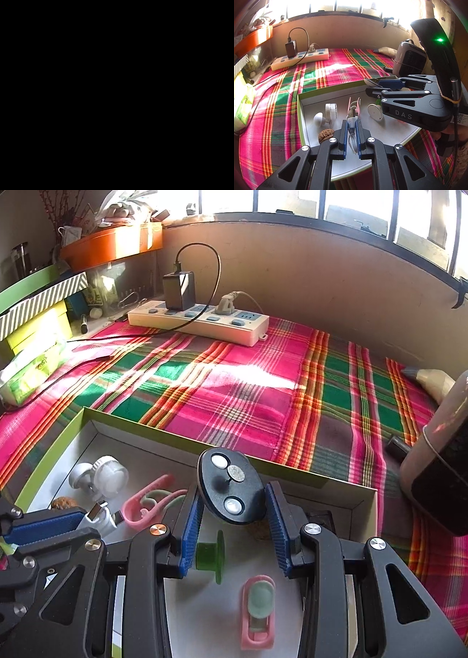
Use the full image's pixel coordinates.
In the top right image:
Q1. camera to the plaid cloth at <278, 90> distance pls
Give it in millimeters.
A1. The plaid cloth at <278, 90> sits about 186 mm away.

Q2. In this image, which is closer: the surface at <399, 140> or the surface at <299, 34>?
A2. Pretty sure it's the surface at <399, 140>.

Q3. Which is more close to camera, the pink clip at <353, 104> or the surface at <352, 128>?
A3. The surface at <352, 128>, it seems.

Q4. Tell me if the surface at <315, 35> is nearer to the camera than 300 mm. (yes/no)
A4. No

Q5. What distance is the surface at <352, 30> from the camera at (millimeters)?
A5. Roughly 395 mm from the viewpoint.

Q6. How much more remote from the camera is the surface at <380, 73> than the surface at <408, 106> (millimeters)?
A6. 206 mm, approximately.

Q7. what is distance between the surface at <408, 106> and the pink clip at <353, 104>
Give it in millimeters.
A7. Roughly 107 mm.

